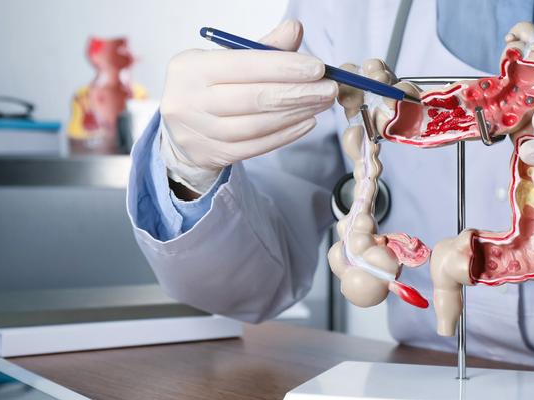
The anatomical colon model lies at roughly 81.1 cm from the camera.
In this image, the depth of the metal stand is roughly 84.5 cm.
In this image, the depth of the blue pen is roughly 79.7 cm.
